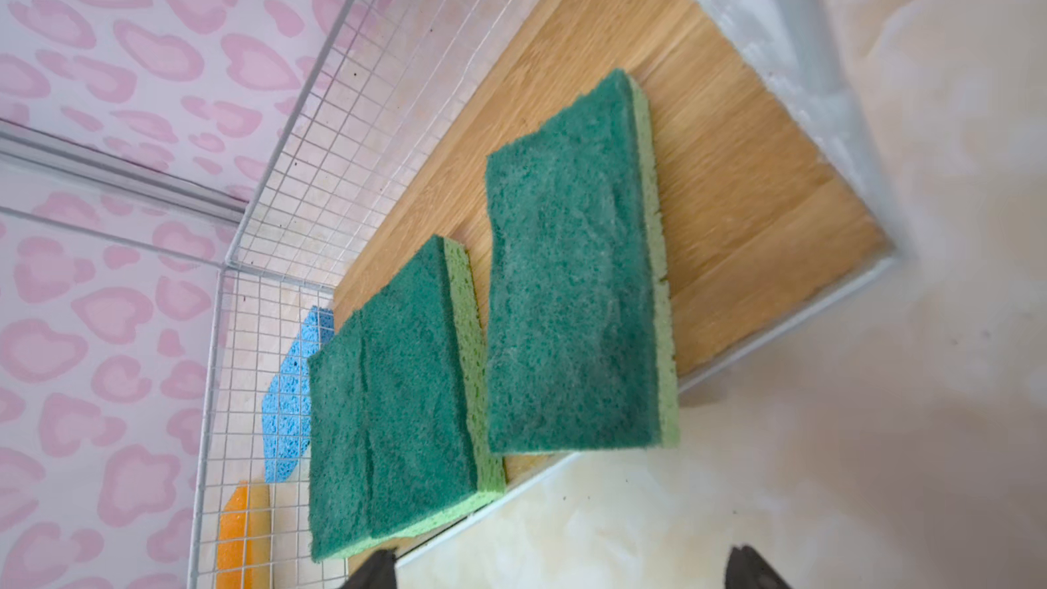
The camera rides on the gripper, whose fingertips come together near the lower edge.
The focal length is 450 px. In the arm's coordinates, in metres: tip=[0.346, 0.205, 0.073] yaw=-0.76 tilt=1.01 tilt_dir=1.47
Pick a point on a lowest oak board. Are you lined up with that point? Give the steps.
Lowest oak board: pixel (768, 227)
Spot straight below the gripper: (698, 534)
Offset right in the image: about 0.036 m
Offset up in the image: about 0.080 m
Image right, in the arm's axes = (cos(yaw), sin(yaw)) = (cos(-0.76), sin(-0.76)) = (0.725, -0.689)
Image up, in the arm's axes = (-sin(yaw), cos(yaw)) = (0.689, 0.725)
Move = offset right * image right + offset up * image up = 0.036 * (0.725, -0.689) + 0.080 * (0.689, 0.725) = (0.081, 0.033) m
Goal = tip + move = (0.346, 0.205) + (0.081, 0.033) = (0.427, 0.238) m
Length of the move = sqrt(0.081^2 + 0.033^2) = 0.087 m
Lined up (within 0.02 m)? 0.087 >= 0.02, so no
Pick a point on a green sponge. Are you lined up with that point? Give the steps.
Green sponge: pixel (582, 371)
Spot straight below the gripper: (698, 534)
Offset right in the image: about -0.017 m
Offset up in the image: about 0.045 m
Image right, in the arm's axes = (cos(yaw), sin(yaw)) = (cos(-0.76), sin(-0.76)) = (0.725, -0.689)
Image up, in the arm's axes = (-sin(yaw), cos(yaw)) = (0.689, 0.725)
Move = offset right * image right + offset up * image up = -0.017 * (0.725, -0.689) + 0.045 * (0.689, 0.725) = (0.019, 0.044) m
Goal = tip + move = (0.346, 0.205) + (0.019, 0.044) = (0.365, 0.249) m
Length of the move = sqrt(0.019^2 + 0.044^2) = 0.048 m
Lined up (within 0.02 m)? 0.048 >= 0.02, so no
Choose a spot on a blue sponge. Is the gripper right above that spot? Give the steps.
Blue sponge: pixel (285, 405)
Spot straight below the gripper: (698, 534)
Offset right in the image: about -0.337 m
Offset up in the image: about 0.059 m
Image right, in the arm's axes = (cos(yaw), sin(yaw)) = (cos(-0.76), sin(-0.76)) = (0.725, -0.689)
Image up, in the arm's axes = (-sin(yaw), cos(yaw)) = (0.689, 0.725)
Move = offset right * image right + offset up * image up = -0.337 * (0.725, -0.689) + 0.059 * (0.689, 0.725) = (-0.204, 0.275) m
Goal = tip + move = (0.346, 0.205) + (-0.204, 0.275) = (0.142, 0.480) m
Length of the move = sqrt((-0.204)^2 + 0.275^2) = 0.342 m
Lined up (within 0.02 m)? 0.342 >= 0.02, so no
